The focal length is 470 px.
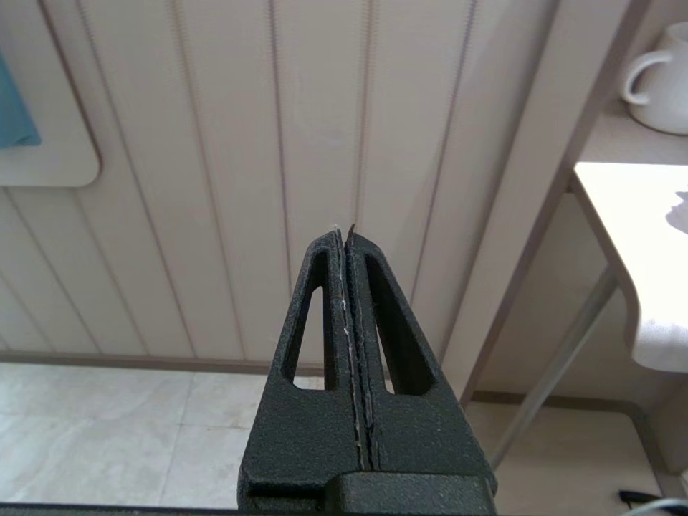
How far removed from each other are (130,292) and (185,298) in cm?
11.1

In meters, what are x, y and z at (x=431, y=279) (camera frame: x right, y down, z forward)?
(0.157, 0.039, 0.860)

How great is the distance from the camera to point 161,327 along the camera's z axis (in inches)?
38.32

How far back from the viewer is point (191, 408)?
0.999 m

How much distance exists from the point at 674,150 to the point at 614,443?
2.473 feet

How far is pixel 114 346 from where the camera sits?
1.021 meters

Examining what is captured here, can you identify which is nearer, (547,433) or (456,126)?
(456,126)

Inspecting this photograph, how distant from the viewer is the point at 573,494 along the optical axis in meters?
0.955

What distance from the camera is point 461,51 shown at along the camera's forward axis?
23.02 inches

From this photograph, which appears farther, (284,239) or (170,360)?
(170,360)

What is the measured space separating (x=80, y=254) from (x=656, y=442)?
124.2cm

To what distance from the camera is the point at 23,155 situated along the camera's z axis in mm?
650

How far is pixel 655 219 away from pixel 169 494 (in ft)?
2.984

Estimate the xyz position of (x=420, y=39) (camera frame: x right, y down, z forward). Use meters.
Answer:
(0.092, -0.266, 0.574)

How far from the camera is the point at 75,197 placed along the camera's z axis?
0.726 metres

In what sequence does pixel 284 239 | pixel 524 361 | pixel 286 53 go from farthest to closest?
pixel 524 361
pixel 284 239
pixel 286 53

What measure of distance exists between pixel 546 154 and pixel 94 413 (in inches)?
39.98

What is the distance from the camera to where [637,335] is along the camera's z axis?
1.250ft

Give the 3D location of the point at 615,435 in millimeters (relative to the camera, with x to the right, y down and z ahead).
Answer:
(582, 383, 1037)

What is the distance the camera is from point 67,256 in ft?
2.685

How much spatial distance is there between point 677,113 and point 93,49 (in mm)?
686

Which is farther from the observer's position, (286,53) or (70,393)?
(70,393)

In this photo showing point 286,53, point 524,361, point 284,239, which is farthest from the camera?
point 524,361
